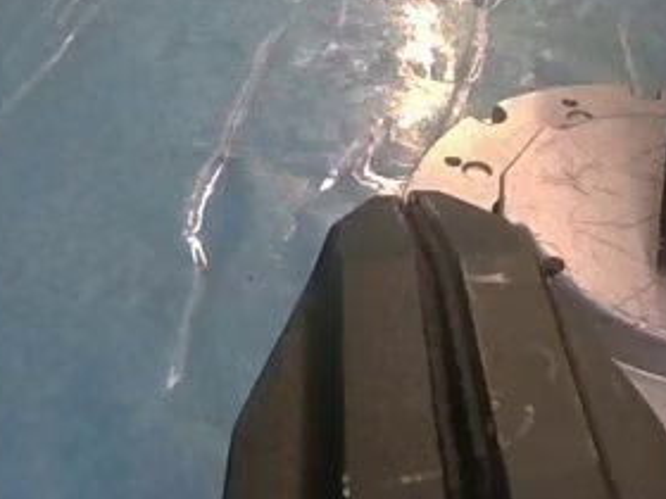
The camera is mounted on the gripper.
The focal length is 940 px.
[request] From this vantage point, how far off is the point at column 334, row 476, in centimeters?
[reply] Around 6.4 cm.
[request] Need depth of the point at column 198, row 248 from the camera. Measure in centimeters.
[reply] Around 20.8 cm.
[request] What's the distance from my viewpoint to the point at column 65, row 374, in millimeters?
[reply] Around 182 mm.
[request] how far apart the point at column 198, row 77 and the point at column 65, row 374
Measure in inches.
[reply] Around 4.1 in.
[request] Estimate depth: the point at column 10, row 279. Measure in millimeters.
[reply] Around 198 mm.
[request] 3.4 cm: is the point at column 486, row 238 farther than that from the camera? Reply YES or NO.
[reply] YES.
